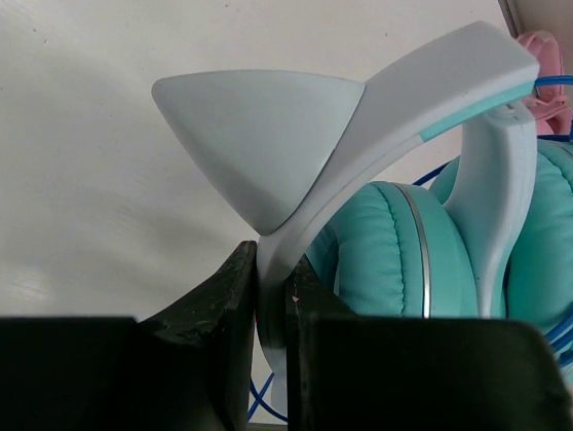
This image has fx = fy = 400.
> What is the distance between the camera and the point at column 24, row 109? [cm]
28.9 cm
> What's the distance from my viewpoint to the point at column 124, row 191? [cm]
35.3 cm
> Calculate the distance from the point at column 333, row 61 to the point at column 24, row 109. [cm]
29.4 cm
> If I'm looking through this camera, how far away is the point at column 333, row 61? [cm]
43.2 cm
